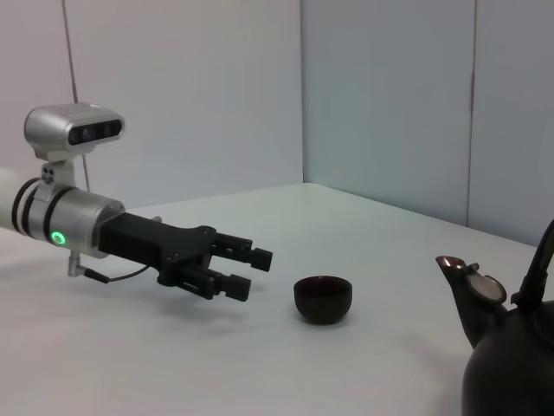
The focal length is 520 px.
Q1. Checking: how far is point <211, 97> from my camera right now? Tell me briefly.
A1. Its depth is about 88.8cm.

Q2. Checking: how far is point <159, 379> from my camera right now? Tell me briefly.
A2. Its depth is about 37.4cm.

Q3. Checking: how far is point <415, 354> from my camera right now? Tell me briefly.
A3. Its depth is about 39.6cm.

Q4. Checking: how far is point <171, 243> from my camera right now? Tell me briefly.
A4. Its depth is about 45.4cm.

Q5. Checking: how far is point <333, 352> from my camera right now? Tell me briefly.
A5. Its depth is about 40.2cm.

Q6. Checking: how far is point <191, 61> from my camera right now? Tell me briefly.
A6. Its depth is about 85.8cm.

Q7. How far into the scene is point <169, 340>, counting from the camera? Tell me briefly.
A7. Point <169, 340> sits about 42.8cm away.

